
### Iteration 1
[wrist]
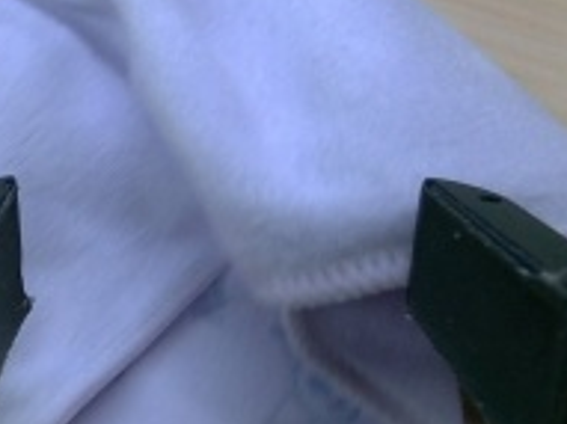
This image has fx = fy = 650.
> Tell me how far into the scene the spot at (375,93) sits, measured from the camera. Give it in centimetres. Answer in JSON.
{"answer_cm": 15.5}
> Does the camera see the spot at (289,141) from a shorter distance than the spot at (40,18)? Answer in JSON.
{"answer": true}

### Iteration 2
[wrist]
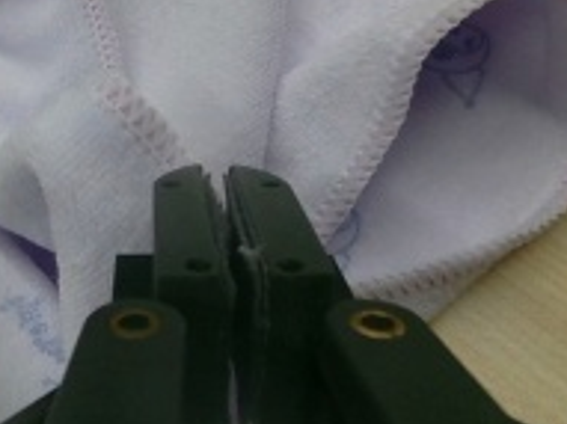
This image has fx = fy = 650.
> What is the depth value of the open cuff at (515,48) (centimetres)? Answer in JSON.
{"answer_cm": 15.9}
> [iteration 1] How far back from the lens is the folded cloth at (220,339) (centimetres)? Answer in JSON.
{"answer_cm": 17.6}
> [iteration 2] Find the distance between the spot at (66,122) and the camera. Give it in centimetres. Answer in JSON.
{"answer_cm": 12.4}
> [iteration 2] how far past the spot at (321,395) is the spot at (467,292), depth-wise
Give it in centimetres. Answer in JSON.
{"answer_cm": 5.5}
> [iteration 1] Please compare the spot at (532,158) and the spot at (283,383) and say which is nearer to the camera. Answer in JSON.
{"answer": "spot at (532,158)"}
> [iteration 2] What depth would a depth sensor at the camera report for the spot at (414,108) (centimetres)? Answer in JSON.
{"answer_cm": 16.3}
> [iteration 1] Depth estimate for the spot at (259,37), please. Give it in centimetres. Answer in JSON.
{"answer_cm": 16.8}
